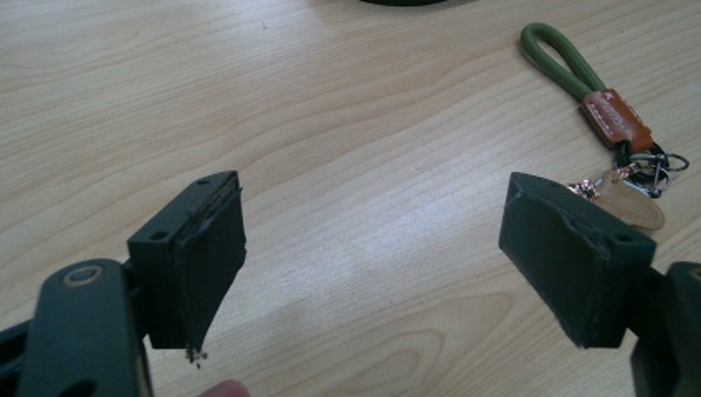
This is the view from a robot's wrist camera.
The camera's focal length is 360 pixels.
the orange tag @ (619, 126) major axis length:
1.6 inches.
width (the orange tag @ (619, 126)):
0.9 inches.
